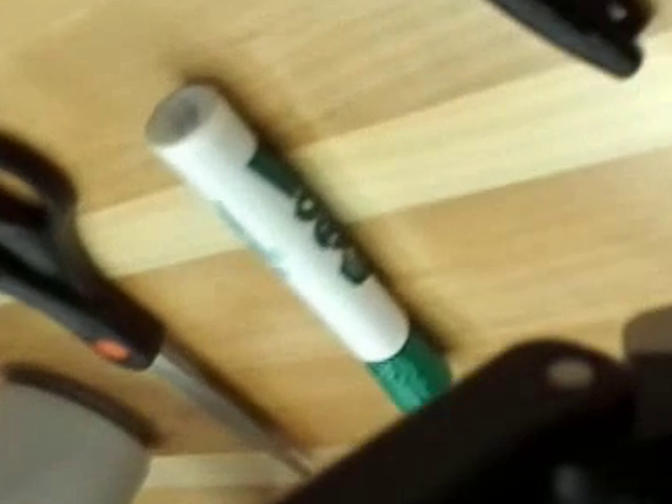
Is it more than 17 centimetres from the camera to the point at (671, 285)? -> yes
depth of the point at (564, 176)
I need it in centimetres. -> 26.7 centimetres
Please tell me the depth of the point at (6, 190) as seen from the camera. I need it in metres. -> 0.373 metres
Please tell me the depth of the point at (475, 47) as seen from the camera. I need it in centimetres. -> 24.1 centimetres
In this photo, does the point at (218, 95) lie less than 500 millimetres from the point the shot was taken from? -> yes
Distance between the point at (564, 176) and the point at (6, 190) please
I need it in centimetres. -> 17.4 centimetres
